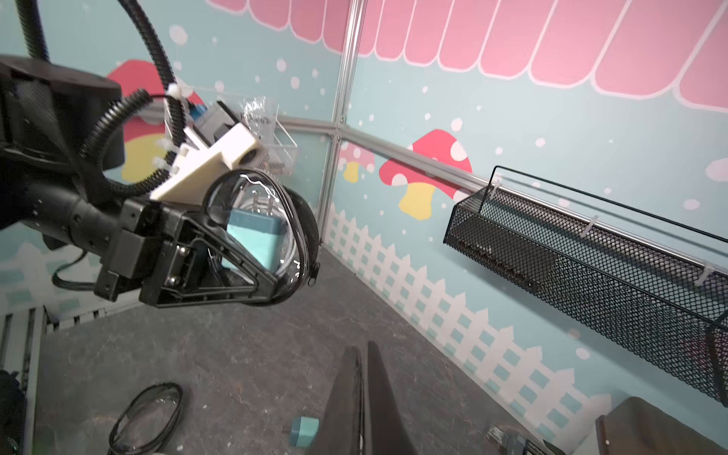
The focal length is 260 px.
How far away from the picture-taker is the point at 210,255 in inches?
7.66

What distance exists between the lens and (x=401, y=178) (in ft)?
2.477

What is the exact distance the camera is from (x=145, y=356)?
1.669 ft

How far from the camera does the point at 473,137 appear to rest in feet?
1.965

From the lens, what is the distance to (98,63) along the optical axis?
46.1cm

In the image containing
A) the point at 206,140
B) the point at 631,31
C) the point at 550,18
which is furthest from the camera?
the point at 550,18

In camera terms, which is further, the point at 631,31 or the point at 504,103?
the point at 504,103

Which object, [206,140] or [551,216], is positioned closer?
[206,140]

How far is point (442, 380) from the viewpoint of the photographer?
2.011 ft

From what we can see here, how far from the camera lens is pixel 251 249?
0.195 metres

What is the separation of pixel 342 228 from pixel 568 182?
678 millimetres

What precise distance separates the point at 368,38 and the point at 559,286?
763mm

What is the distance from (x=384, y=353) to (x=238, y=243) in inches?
22.02

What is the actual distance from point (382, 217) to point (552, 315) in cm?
48.3

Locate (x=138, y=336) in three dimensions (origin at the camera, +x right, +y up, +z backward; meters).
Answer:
(-0.466, -0.230, -0.538)

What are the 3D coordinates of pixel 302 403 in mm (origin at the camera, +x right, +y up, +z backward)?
(-110, -336, -501)

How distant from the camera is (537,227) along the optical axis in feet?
1.668

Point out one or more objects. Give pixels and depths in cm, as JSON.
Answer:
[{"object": "teal charger", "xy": [251, 239], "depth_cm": 19.5}]
